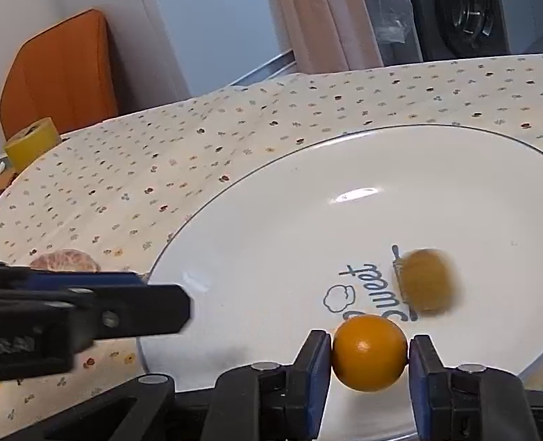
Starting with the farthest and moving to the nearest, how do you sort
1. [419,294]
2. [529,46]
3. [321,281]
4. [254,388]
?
[529,46]
[321,281]
[419,294]
[254,388]

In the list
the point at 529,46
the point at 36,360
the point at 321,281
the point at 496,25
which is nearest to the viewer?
the point at 36,360

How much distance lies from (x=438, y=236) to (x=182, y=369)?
14.0 cm

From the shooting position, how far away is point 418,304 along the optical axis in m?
0.215

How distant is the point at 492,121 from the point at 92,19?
110.1 cm

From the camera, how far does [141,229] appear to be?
39.0cm

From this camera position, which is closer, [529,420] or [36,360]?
[529,420]

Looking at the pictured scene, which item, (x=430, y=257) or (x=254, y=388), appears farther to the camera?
(x=430, y=257)

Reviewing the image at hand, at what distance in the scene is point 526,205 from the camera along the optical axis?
0.721 ft

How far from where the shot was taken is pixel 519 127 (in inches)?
12.60

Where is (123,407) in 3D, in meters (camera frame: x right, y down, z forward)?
(-0.027, 0.032, 0.085)

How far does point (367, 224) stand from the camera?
278 mm

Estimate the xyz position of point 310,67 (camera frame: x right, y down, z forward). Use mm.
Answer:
(92, -397, 1304)

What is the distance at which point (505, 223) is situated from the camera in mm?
226

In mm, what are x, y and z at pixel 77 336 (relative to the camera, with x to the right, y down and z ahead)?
(-56, 32, 137)

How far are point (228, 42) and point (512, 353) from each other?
1.119m

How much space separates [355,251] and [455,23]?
1696mm

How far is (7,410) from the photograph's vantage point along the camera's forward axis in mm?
268

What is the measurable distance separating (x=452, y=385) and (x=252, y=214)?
0.207m

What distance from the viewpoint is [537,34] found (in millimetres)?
2140

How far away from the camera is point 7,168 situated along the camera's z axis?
29.28 inches

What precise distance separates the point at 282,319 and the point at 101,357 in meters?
0.112

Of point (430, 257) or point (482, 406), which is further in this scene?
point (430, 257)
